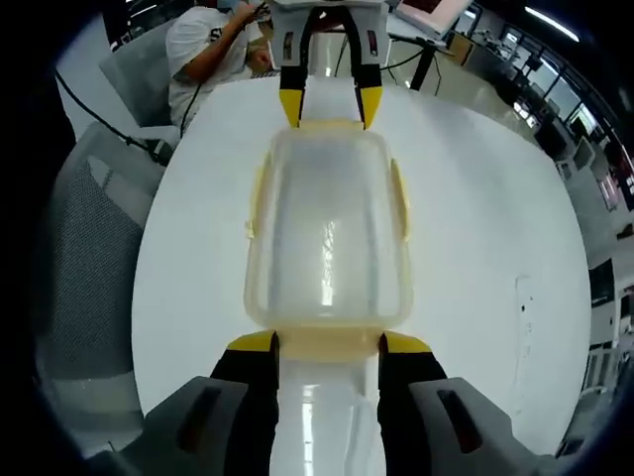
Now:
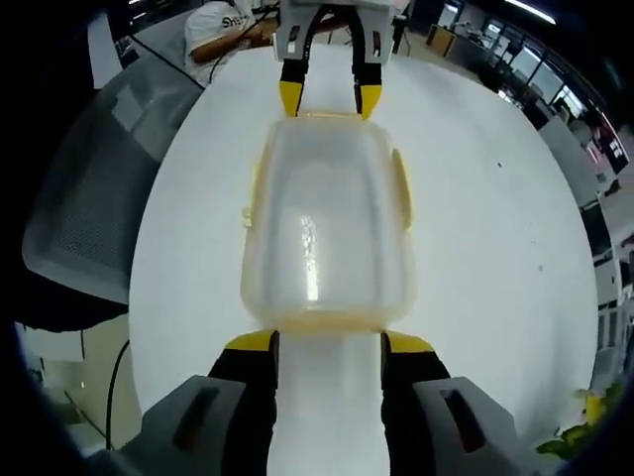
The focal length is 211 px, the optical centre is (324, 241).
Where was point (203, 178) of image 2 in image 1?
[180, 366]
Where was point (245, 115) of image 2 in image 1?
[207, 268]
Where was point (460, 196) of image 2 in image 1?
hidden
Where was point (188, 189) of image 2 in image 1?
[169, 373]
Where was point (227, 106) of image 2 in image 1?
[185, 235]
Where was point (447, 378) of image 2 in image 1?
on the gripper
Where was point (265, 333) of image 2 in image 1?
on the gripper
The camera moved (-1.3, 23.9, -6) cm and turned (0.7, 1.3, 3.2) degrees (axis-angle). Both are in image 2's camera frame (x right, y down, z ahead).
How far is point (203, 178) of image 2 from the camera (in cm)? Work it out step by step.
In image 1: (180, 366)
Lens distortion: too large to triangulate
Estimated depth ≈ 22.6 cm
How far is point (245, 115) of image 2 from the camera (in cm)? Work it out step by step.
In image 1: (207, 268)
Lens distortion: too large to triangulate
Estimated depth ≈ 27.1 cm
